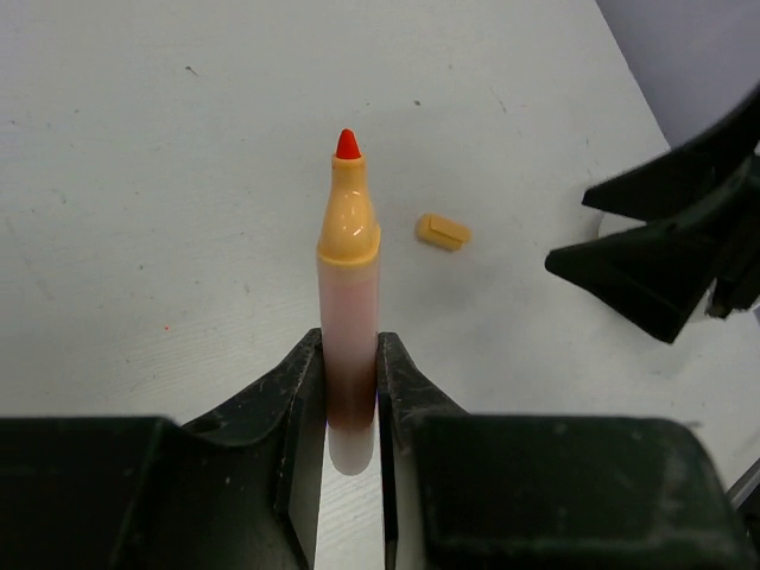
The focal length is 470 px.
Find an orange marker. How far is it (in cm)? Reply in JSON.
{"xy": [349, 240], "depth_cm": 10.3}
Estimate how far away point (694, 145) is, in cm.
26.7
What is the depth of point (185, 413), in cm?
29.2
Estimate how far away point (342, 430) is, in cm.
12.9
